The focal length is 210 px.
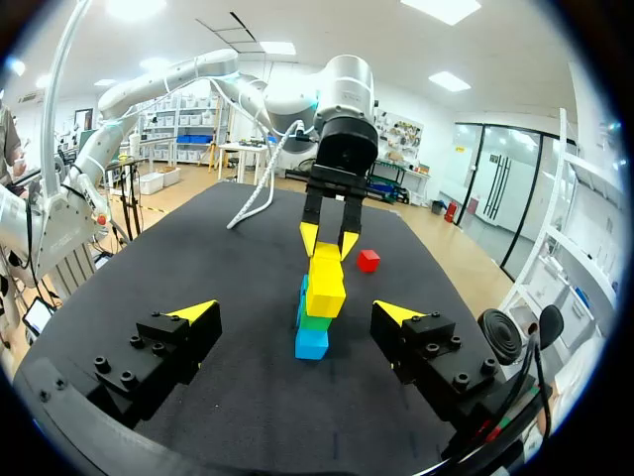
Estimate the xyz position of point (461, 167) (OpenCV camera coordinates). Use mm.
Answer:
(3513, -1435, 3566)

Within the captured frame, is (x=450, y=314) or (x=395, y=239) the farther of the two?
(x=395, y=239)

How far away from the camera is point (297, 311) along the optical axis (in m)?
0.264

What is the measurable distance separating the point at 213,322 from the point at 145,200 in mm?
2974

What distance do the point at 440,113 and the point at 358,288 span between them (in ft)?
17.167

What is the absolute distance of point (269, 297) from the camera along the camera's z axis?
11.07 inches

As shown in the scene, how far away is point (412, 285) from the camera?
357mm

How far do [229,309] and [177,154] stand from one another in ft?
16.877

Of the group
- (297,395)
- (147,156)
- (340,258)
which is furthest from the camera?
(147,156)

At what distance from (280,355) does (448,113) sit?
554.7 centimetres

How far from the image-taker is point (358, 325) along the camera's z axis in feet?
0.844

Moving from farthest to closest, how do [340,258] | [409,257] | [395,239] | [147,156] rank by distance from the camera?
[147,156]
[395,239]
[409,257]
[340,258]

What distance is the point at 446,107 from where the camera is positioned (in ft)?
11.238

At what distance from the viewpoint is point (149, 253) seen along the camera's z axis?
295mm

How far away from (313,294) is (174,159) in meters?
4.981

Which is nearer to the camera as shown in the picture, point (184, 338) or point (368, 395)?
point (184, 338)

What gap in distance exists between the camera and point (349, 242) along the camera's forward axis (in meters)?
0.251

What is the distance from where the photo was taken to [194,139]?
3.890 m

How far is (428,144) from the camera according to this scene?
12.732 ft

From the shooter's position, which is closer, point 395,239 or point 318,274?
point 318,274

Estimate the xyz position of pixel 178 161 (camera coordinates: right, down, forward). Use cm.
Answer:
(-294.2, -164.7, 410.4)

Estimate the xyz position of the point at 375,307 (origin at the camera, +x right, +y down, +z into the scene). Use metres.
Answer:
(0.037, 0.040, 0.099)

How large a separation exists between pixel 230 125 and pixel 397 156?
3687 mm
